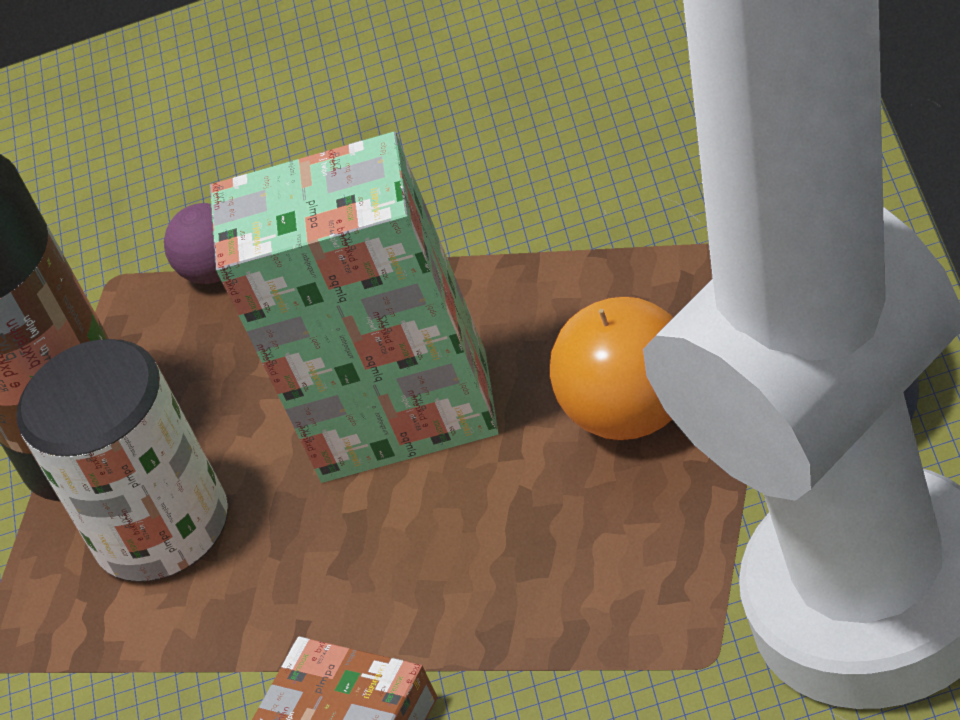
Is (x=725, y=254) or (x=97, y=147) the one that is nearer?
(x=725, y=254)

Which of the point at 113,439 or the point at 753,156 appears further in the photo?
the point at 113,439

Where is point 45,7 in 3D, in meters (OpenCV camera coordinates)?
(-0.428, -0.347, 2.930)

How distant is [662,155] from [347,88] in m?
0.211

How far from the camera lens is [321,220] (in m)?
1.404

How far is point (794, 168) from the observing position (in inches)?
42.77

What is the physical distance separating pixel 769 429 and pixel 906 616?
166mm

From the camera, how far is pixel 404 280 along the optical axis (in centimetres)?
142.1

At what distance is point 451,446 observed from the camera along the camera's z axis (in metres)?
1.508

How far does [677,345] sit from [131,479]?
35.2 centimetres

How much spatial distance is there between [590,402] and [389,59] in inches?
14.13

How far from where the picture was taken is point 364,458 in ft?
4.946

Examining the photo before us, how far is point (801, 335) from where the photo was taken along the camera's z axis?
3.856 ft

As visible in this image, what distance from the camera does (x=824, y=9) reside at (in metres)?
1.019

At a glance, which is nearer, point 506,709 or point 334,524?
point 506,709

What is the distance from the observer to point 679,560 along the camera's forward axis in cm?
142.2

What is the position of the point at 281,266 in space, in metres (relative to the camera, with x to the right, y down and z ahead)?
(-0.094, -0.044, 1.405)
